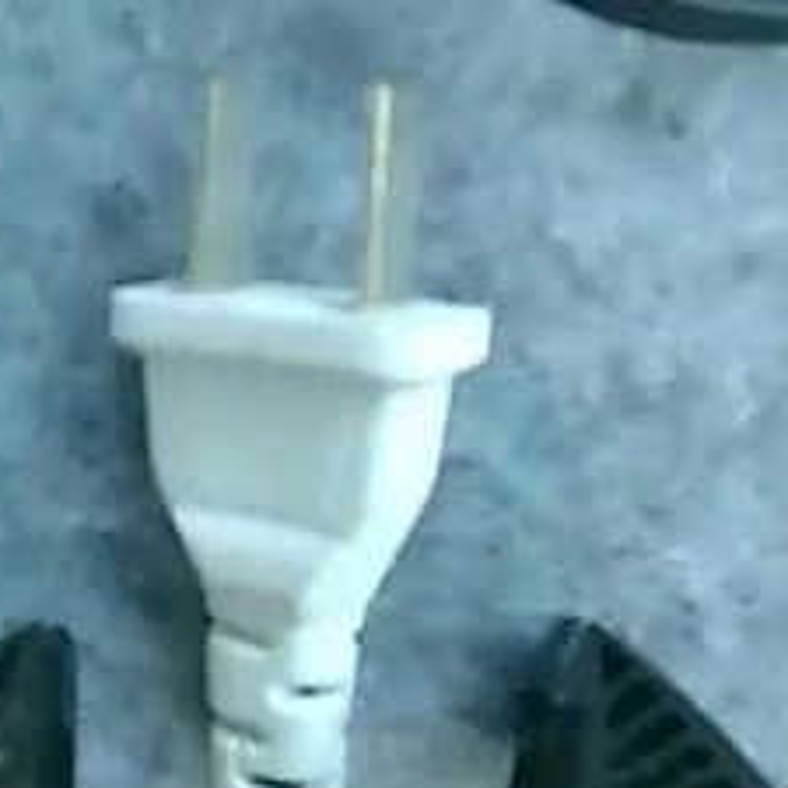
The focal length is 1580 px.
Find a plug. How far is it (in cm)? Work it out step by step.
Pixel: (299, 401)
Endpoints: (160, 483), (448, 420)
Size in pixels = √((448 − 160)² + (483 − 420)²) = 295 px
True size ≈ 2.2 cm
Depth = focal length × true size / size in pixels = 1580 × 2.2 / 295 = 11.8 cm
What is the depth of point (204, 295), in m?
0.116
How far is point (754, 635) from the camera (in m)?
0.128
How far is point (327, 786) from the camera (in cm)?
12.2
